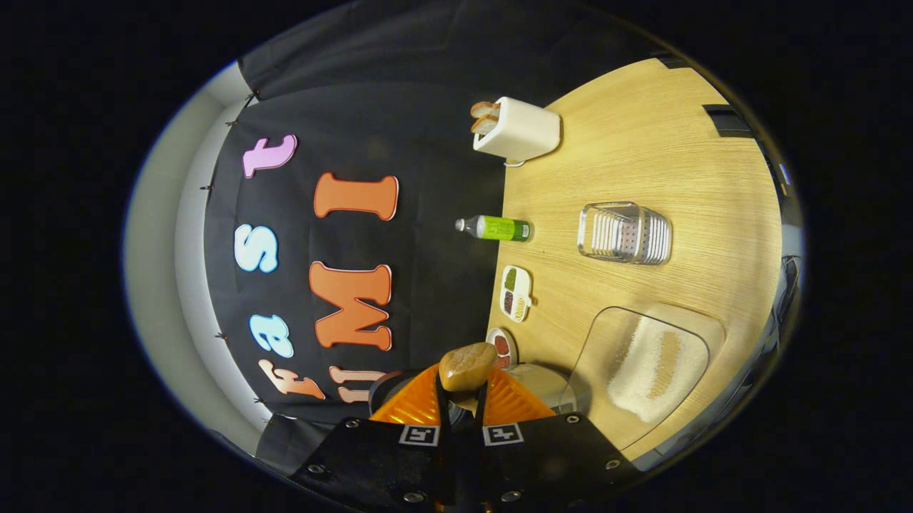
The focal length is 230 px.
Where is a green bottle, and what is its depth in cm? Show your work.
Pixel: (486, 226)
Edges: (455, 223), (531, 232)
Apparent span = √((531 - 455)² + (232 - 223)²) = 77 px
True span ≈ 19.9 cm
Depth = focal length × true span / apparent span = 230 × 19.9 / 77 = 59.4 cm
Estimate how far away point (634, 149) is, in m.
0.246
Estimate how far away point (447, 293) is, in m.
0.834
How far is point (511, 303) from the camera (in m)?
0.676
